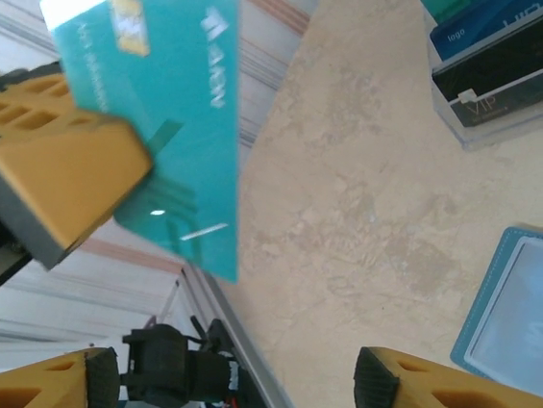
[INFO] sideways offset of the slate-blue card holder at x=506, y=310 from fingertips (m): right 0.177
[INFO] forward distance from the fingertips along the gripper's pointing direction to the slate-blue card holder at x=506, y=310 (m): 0.129
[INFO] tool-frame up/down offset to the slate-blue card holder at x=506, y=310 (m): down 0.086
